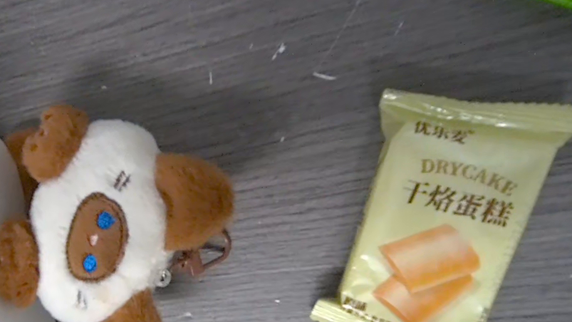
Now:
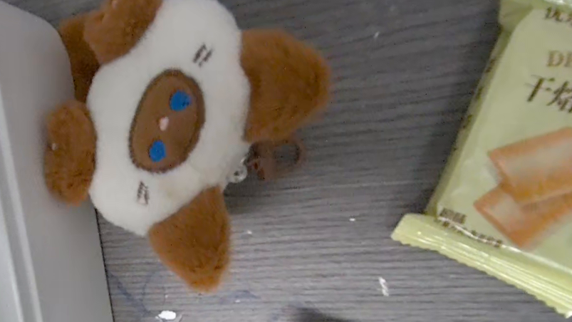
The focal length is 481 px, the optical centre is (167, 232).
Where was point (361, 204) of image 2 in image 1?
[283, 287]
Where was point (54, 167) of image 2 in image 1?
[2, 279]
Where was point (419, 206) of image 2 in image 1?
[333, 289]
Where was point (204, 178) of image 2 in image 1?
[132, 286]
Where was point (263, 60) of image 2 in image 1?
[173, 184]
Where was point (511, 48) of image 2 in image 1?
[389, 157]
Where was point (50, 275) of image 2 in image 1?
out of view
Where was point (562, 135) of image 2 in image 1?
[440, 231]
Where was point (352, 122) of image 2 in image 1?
[269, 216]
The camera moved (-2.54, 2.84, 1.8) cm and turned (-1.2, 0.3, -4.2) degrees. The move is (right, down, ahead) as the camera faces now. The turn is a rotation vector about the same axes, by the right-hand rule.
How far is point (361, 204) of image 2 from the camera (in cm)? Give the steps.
Match in image 1: (283, 287)
Lens distortion: small
With the camera's turn undone = (283, 287) rotated by (1.2, -0.3, 4.2) degrees = (276, 285)
Disparity in x = 276 − 361 = -85 px
Pixels from centre = 276 − 167 = 109 px
Depth = (focal length × move right − pixels from centre × move ahead) ÷ disparity = (481 × (-2.54) − 109 × 1.8) ÷ (-85) = (-1221.74 − 196.2) ÷ (-85) = -1417.94 ÷ (-85) = 16.7 cm
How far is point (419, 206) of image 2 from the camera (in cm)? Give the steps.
Match in image 1: (333, 289)
Lens distortion: small
With the camera's turn undone = (333, 289) rotated by (1.2, -0.3, 4.2) degrees = (326, 291)
Disparity in x = 326 − 419 = -93 px
Pixels from centre = 326 − 167 = 159 px
Depth = (focal length × move right − pixels from centre × move ahead) ÷ disparity = (481 × (-2.54) − 159 × 1.8) ÷ (-93) = (-1221.74 − 286.2) ÷ (-93) = -1507.94 ÷ (-93) = 16.2 cm
